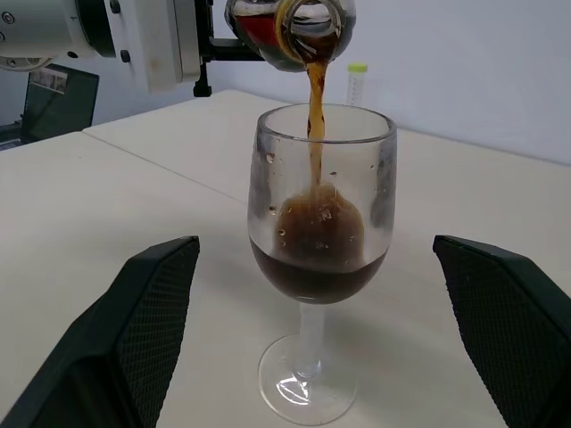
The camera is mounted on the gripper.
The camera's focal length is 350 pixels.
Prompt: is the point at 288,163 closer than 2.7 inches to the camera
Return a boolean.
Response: False

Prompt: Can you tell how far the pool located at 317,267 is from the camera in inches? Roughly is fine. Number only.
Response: 6

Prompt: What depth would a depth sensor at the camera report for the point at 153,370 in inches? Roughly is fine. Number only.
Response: 3

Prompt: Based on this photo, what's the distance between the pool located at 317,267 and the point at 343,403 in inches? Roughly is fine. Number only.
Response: 5

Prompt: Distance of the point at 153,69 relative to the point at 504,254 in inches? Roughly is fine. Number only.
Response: 6

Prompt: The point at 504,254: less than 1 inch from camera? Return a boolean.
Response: False

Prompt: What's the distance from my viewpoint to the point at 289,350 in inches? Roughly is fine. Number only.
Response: 10

